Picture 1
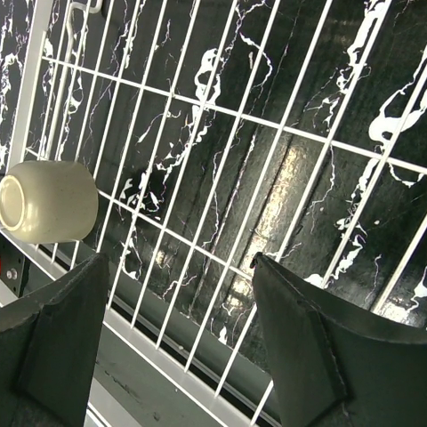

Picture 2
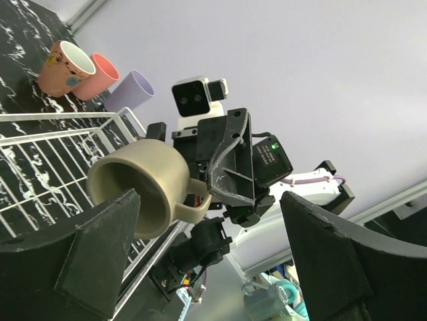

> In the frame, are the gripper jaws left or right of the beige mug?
Right.
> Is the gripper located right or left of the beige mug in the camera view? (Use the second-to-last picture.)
Right.
